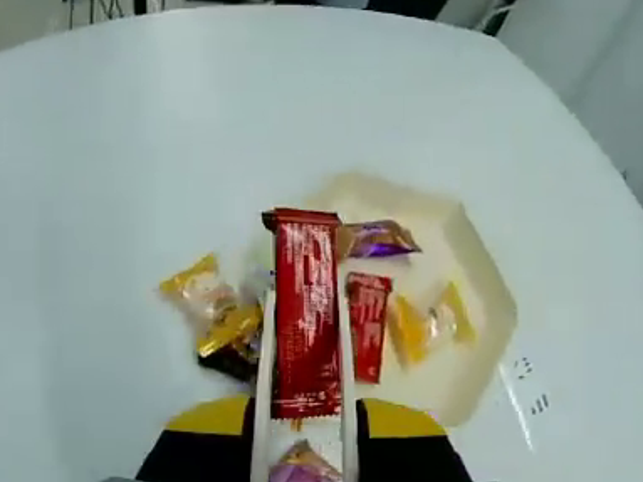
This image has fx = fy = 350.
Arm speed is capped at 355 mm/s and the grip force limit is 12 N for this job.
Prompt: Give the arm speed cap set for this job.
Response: 355 mm/s

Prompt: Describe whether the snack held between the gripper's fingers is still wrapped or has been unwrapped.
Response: It is still in its wrapper.

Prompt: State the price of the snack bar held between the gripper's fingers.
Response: Can't tell from the photo

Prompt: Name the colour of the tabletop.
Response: White

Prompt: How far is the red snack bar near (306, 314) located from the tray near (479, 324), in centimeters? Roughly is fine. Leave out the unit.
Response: 19

